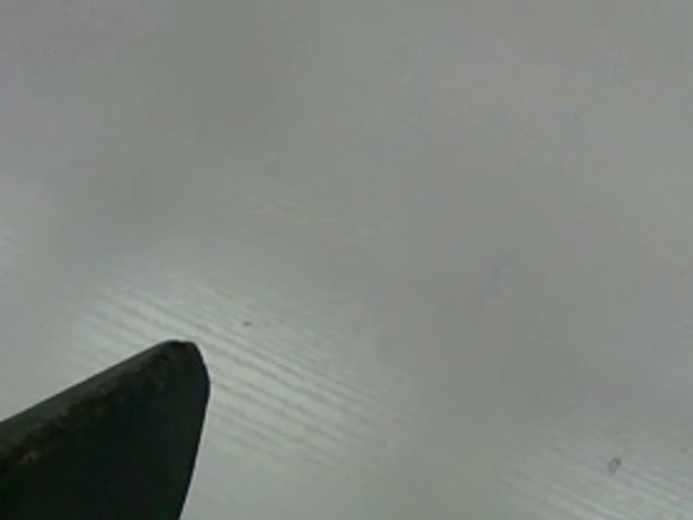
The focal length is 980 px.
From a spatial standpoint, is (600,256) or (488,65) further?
(488,65)

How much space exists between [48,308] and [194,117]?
0.088m

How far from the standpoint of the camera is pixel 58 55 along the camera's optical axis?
0.405 m

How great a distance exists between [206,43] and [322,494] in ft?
0.595

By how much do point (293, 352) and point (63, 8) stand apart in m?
0.172

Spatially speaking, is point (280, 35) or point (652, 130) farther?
point (280, 35)

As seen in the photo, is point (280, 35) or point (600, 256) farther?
point (280, 35)

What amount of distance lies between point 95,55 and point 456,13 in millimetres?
143

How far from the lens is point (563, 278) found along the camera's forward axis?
353 millimetres

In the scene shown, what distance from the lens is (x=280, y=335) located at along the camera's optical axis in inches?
14.14

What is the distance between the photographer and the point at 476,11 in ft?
1.281

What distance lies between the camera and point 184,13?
0.405 meters

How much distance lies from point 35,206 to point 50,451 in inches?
11.54

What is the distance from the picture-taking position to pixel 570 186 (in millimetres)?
363

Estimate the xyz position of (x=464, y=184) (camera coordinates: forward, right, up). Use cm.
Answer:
(36.8, 4.5, 2.9)

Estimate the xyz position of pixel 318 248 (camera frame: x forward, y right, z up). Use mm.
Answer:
(368, -9, 4)

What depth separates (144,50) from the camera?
402mm

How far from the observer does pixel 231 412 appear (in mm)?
353

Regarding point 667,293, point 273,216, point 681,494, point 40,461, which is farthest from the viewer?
point 273,216

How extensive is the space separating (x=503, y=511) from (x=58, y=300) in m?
0.176

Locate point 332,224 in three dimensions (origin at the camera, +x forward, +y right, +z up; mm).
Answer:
(370, -4, 13)

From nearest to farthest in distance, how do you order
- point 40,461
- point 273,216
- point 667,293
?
1. point 40,461
2. point 667,293
3. point 273,216

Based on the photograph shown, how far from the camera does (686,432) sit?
0.330 metres
